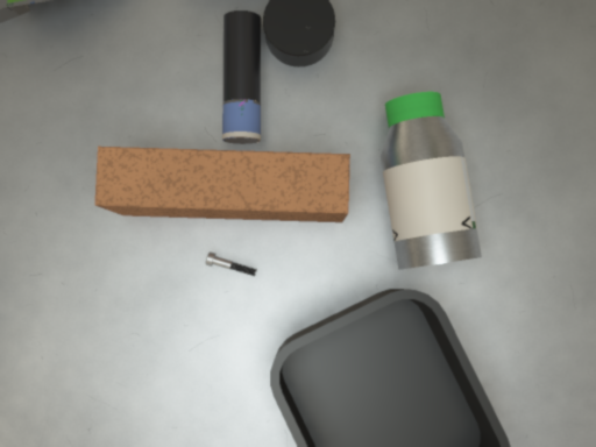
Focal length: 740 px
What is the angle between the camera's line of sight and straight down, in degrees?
5
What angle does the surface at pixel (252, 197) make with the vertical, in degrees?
90
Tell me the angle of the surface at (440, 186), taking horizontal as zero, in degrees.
7
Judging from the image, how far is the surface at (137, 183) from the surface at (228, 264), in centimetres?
7.5
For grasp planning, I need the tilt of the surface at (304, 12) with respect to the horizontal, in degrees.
0
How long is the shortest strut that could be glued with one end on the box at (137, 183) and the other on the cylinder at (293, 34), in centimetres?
5.9
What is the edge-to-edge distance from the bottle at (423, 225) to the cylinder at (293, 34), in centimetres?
4.5
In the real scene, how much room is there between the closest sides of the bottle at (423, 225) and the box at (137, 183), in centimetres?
1.9
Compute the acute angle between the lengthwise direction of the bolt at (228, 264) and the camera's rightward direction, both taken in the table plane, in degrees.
17
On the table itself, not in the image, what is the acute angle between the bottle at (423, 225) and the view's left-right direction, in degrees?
81
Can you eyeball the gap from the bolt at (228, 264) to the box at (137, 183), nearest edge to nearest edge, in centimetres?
1.8
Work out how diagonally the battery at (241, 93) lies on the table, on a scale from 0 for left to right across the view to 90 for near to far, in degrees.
90
